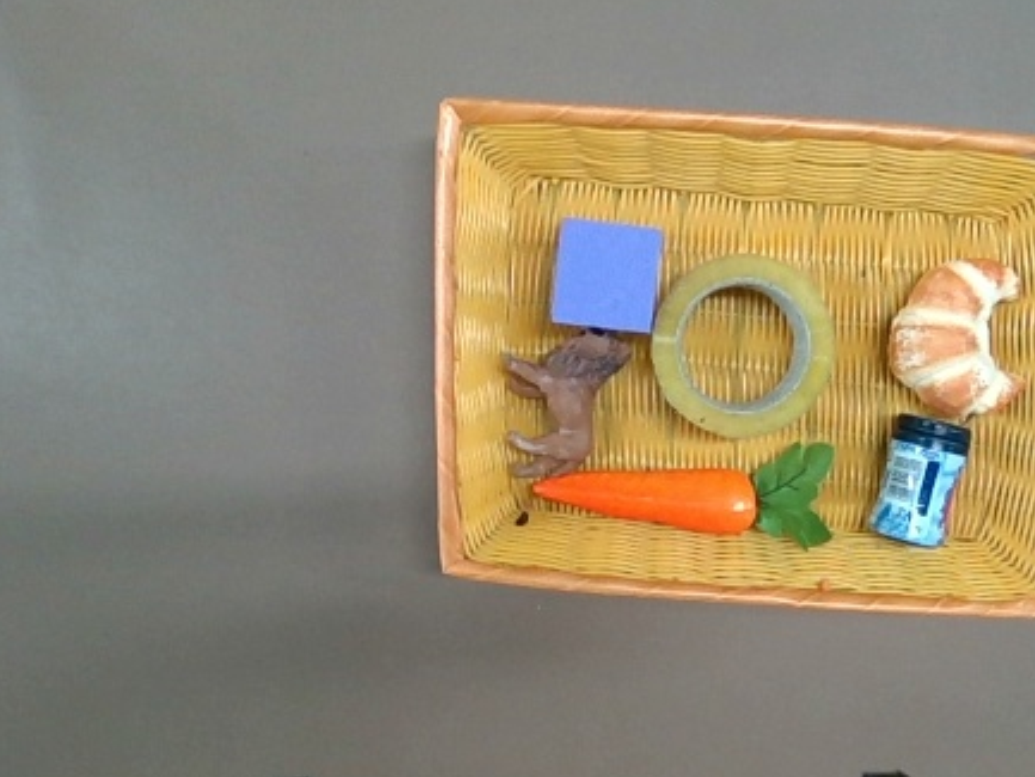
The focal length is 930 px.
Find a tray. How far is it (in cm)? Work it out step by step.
Position in the image: (864, 204)
Edges: (749, 601), (777, 119)
Span in pixels = √((777 - 749)² + (601 - 119)²) = 483 px
True span ≈ 28.6 cm
Depth = focal length · true span / span in pixels = 930 · 28.6 / 483 = 55.1 cm
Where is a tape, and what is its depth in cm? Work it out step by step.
Position in the image: (782, 283)
Edges: (651, 347), (833, 347)
Span in pixels = 833 - 651 = 182 px
True span ≈ 11.0 cm
Depth = focal length · true span / span in pixels = 930 · 11.0 / 182 = 56.2 cm
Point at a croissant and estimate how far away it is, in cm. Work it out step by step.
Position in the image: (938, 340)
Edges: (953, 262), (957, 420)
Span in pixels = √((957 - 953)² + (420 - 262)²) = 158 px
True span ≈ 9.8 cm
Depth = focal length · true span / span in pixels = 930 · 9.8 / 158 = 57.7 cm
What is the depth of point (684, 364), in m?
0.587
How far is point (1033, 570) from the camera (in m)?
0.586
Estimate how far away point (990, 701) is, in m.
0.639
